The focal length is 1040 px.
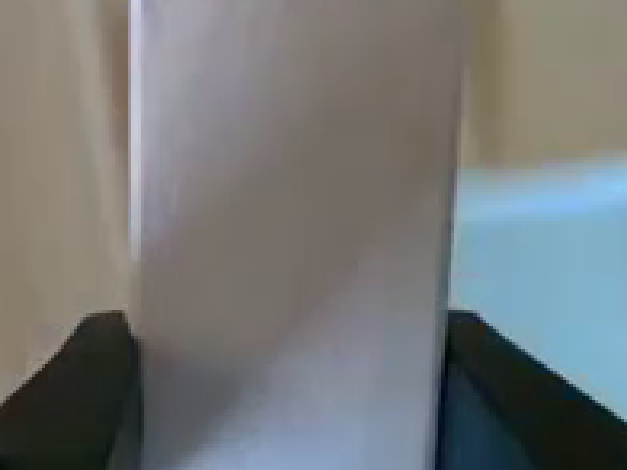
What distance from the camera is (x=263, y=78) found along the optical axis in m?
0.093

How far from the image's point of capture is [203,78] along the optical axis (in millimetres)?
92

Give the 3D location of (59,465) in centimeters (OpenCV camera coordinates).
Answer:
(-1.8, 1.6, 7.1)

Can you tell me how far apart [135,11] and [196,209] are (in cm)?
1.9

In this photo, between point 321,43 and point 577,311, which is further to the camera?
point 577,311

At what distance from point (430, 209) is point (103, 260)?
20.6 cm

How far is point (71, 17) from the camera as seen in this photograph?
28.9 cm

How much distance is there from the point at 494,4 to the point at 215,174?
0.766ft

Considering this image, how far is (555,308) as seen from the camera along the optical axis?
30.5 centimetres

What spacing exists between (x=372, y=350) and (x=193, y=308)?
17mm

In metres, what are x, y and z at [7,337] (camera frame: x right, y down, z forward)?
(-0.086, 0.029, 0.285)

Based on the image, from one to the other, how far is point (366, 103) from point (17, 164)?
0.693 feet

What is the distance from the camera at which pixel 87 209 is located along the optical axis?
28.9cm

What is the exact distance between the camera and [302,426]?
98 mm

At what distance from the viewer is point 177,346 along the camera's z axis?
0.096 meters

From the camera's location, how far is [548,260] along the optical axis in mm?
305

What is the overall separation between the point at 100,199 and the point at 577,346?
141mm

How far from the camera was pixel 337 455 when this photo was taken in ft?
0.325

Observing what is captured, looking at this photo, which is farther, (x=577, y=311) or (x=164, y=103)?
(x=577, y=311)

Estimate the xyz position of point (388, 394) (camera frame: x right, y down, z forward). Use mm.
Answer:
(7, 15, 99)
